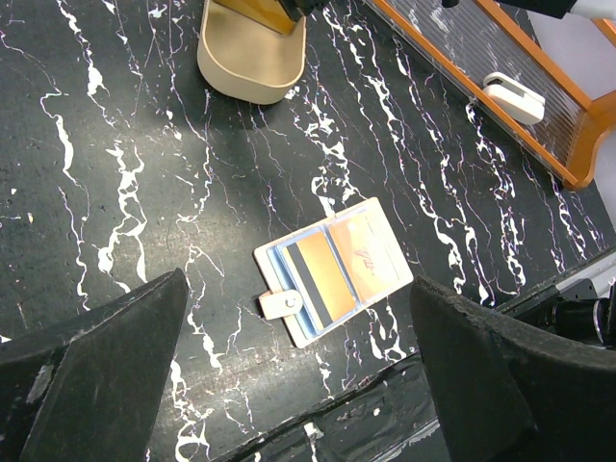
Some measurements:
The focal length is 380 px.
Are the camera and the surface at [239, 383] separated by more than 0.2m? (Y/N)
Y

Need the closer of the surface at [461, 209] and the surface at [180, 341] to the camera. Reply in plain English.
Of the surface at [180, 341] and the surface at [461, 209], the one nearer the lens is the surface at [180, 341].

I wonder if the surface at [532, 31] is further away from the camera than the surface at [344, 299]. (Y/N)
Y

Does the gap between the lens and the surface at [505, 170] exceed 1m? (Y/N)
N

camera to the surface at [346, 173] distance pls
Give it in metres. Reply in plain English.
The surface at [346, 173] lies at roughly 0.426m from the camera.

